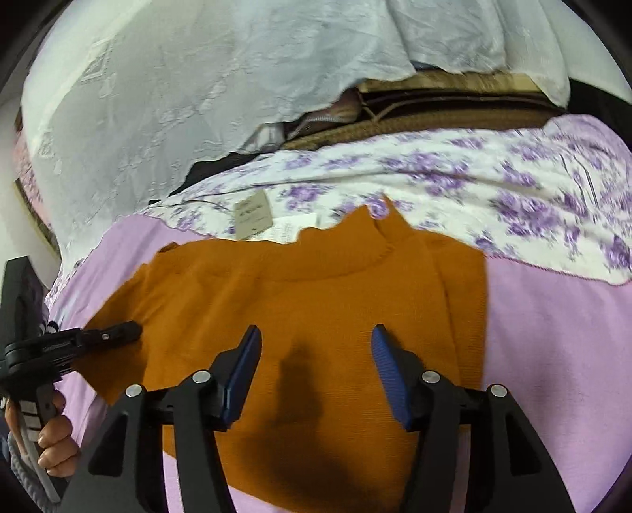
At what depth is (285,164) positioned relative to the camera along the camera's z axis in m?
0.326

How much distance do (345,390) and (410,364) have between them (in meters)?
0.043

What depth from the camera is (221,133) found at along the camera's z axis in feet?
1.558

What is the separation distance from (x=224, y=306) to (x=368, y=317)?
0.347 ft

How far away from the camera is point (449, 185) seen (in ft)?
0.627

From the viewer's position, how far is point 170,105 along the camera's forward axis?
0.415m

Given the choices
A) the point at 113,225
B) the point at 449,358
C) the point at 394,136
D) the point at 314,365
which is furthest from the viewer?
the point at 113,225

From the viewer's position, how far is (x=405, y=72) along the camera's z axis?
294 mm

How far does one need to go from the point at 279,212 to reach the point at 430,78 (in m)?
0.392

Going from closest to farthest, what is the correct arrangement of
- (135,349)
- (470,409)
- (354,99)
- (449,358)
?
1. (470,409)
2. (449,358)
3. (135,349)
4. (354,99)

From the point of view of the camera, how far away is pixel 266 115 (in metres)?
0.428

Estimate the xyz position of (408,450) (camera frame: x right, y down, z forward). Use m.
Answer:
(0.040, 0.082, 0.082)

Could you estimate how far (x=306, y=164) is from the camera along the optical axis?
30.1 cm

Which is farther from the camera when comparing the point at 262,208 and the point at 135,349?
the point at 262,208

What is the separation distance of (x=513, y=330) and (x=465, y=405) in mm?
77

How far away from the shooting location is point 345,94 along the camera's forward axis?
0.395m

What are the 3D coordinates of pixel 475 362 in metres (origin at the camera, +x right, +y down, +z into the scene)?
(0.079, 0.047, 0.098)

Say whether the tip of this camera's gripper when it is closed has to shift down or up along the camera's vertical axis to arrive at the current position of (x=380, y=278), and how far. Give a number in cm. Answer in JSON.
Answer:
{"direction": "up", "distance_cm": 3.0}

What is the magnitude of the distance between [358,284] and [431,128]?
40.7 centimetres

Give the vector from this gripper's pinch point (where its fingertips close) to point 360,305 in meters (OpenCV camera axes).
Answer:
(0.024, -0.015, 0.012)

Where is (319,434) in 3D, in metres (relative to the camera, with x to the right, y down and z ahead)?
(0.000, 0.082, 0.100)

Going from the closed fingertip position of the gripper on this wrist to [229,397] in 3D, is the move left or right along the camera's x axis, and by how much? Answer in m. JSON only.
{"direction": "left", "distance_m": 0.031}

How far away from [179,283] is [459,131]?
0.399 meters

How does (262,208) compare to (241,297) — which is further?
(262,208)

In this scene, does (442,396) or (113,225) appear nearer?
(442,396)

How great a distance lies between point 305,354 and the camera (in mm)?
132

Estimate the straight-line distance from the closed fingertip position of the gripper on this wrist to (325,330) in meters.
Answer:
0.010
